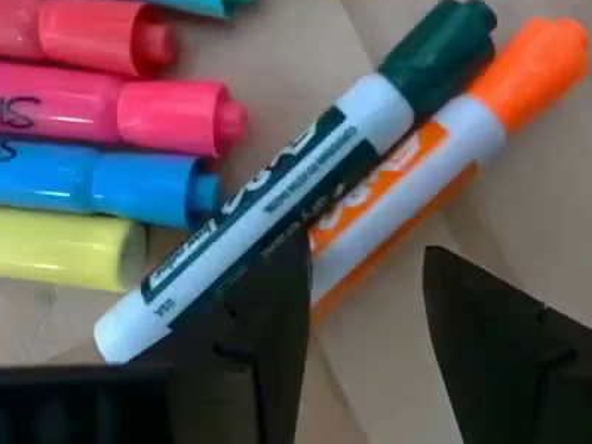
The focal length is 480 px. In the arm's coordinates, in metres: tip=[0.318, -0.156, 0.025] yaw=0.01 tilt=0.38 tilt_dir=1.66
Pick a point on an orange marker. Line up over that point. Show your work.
Orange marker: pixel (439, 177)
Where the gripper would land: (366, 263)
Gap right in the picture: about 0.017 m
Gap up in the picture: about 0.020 m
Picture right, in the arm's axes = (cos(yaw), sin(yaw)) = (cos(0.01), sin(0.01)) = (1.000, 0.010)
Picture up, in the arm's axes = (-sin(yaw), cos(yaw)) = (-0.010, 1.000)
Move = gap right * picture right + gap up * picture up = 0.017 * (1.000, 0.010) + 0.020 * (-0.010, 1.000) = (0.017, 0.020) m
New position = tip + move = (0.318, -0.156) + (0.017, 0.020) = (0.335, -0.136) m
Distance to move = sqrt(0.017^2 + 0.020^2) = 0.026 m
Lined up to begin with (within 0.02 m)? 0.026 >= 0.02, so no
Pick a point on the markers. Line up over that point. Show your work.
Markers: pixel (21, 103)
Where the gripper would land: (366, 263)
Gap right in the picture: about -0.081 m
Gap up in the picture: about 0.038 m
Picture right, in the arm's axes = (cos(yaw), sin(yaw)) = (cos(0.01), sin(0.01)) = (1.000, 0.010)
Picture up, in the arm's axes = (-sin(yaw), cos(yaw)) = (-0.010, 1.000)
Move = gap right * picture right + gap up * picture up = -0.081 * (1.000, 0.010) + 0.038 * (-0.010, 1.000) = (-0.081, 0.037) m
New position = tip + move = (0.318, -0.156) + (-0.081, 0.037) = (0.237, -0.119) m
Distance to move = sqrt((-0.081)^2 + 0.037^2) = 0.089 m
Lined up to begin with (within 0.02 m)? 0.089 >= 0.02, so no
